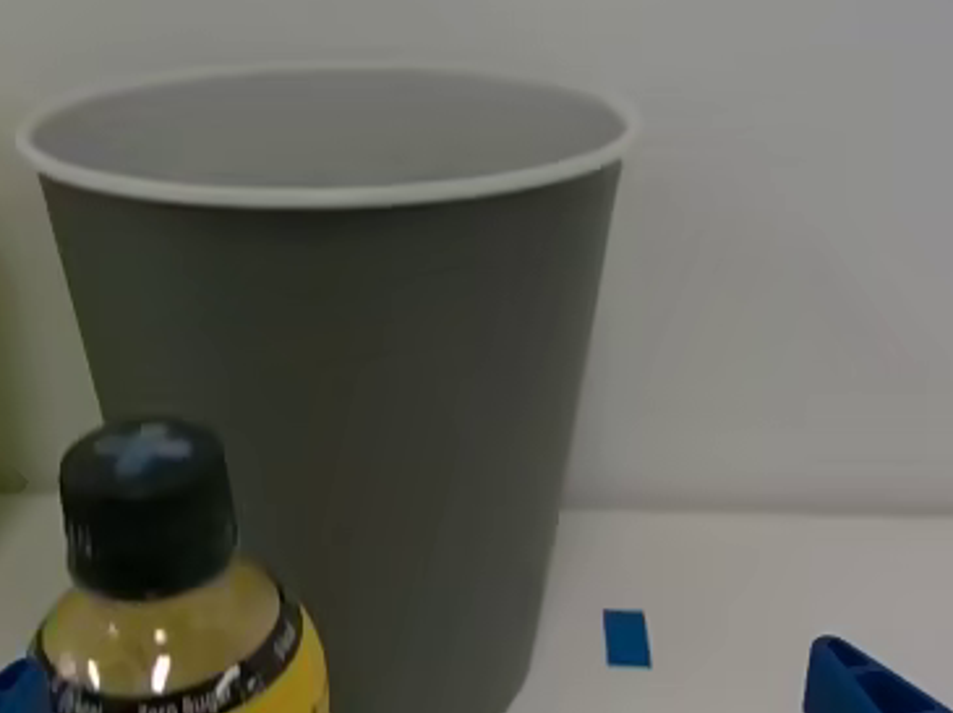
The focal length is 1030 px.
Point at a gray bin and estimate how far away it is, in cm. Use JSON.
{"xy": [392, 335], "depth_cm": 29.0}
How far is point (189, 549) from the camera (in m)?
0.186
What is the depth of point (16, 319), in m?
0.504
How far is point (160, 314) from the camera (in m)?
0.291
